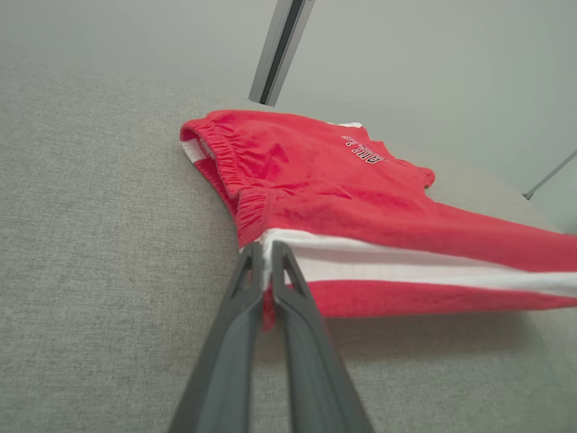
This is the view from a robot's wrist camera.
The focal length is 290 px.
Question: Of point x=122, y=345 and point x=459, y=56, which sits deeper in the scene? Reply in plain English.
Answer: point x=459, y=56

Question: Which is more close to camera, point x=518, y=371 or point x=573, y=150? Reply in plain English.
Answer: The closer one is point x=518, y=371.

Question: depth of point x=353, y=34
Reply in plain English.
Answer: Roughly 66.0 cm from the viewpoint.

